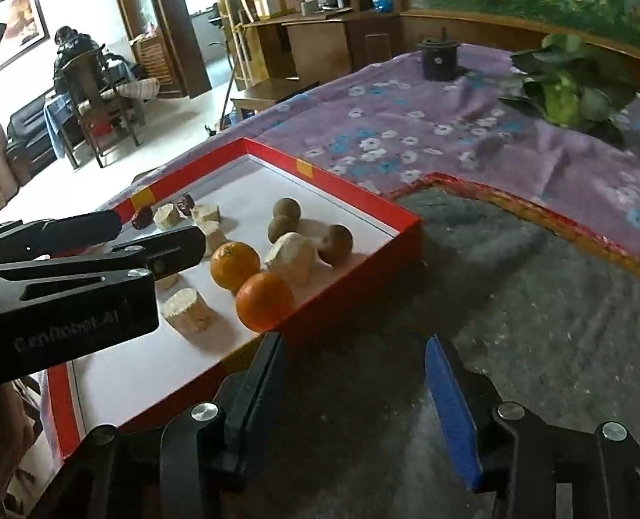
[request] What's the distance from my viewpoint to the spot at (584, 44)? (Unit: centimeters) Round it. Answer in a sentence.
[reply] Measured from the camera, the spot at (584, 44) is 26 centimetres away.
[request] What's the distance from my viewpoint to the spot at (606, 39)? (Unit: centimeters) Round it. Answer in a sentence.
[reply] Measured from the camera, the spot at (606, 39) is 73 centimetres away.
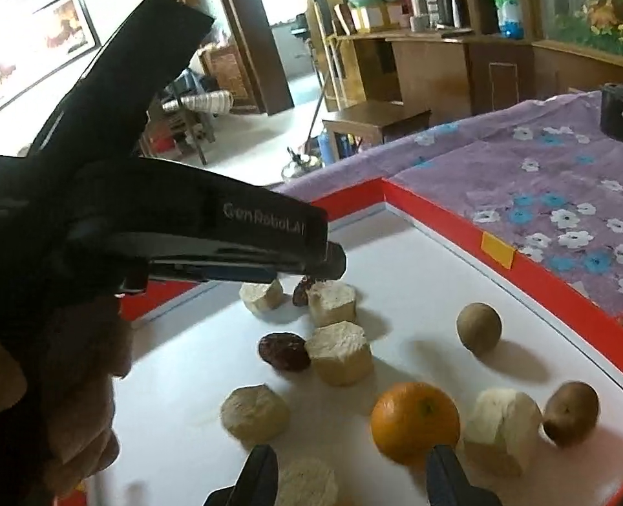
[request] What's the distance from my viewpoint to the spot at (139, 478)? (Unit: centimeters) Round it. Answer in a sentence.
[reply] Measured from the camera, the spot at (139, 478) is 16 centimetres away.
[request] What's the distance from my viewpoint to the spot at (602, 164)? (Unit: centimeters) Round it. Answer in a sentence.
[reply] Measured from the camera, the spot at (602, 164) is 31 centimetres away.
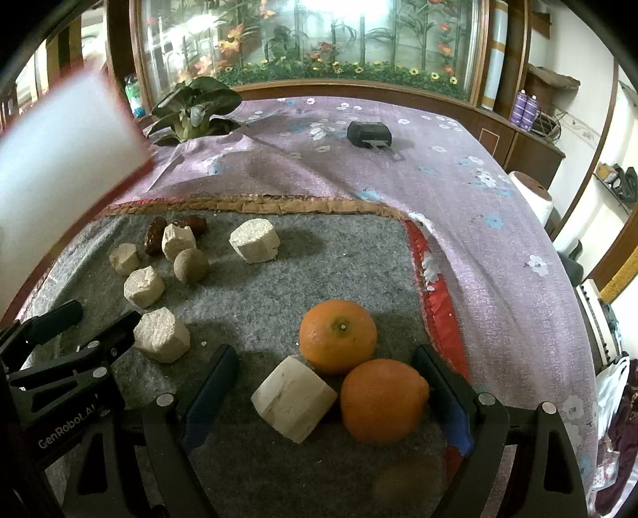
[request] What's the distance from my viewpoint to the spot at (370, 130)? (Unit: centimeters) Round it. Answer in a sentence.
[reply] Measured from the camera, the spot at (370, 130) is 26 centimetres away.
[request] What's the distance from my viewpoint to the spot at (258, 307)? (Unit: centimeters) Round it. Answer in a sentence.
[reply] Measured from the camera, the spot at (258, 307) is 13 centimetres away.
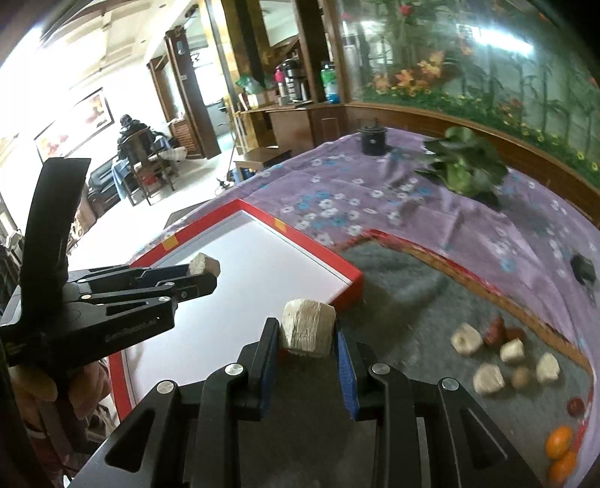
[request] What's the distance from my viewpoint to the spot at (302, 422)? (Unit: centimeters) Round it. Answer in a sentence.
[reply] Measured from the camera, the spot at (302, 422) is 15 centimetres away.
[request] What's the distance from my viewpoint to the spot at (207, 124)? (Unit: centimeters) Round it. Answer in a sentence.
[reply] Measured from the camera, the spot at (207, 124) is 293 centimetres away.
